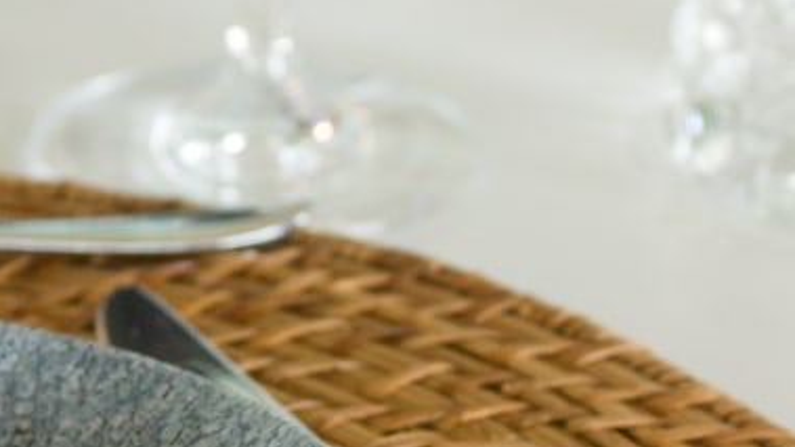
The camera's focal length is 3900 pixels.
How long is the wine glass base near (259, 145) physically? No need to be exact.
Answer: 8 centimeters
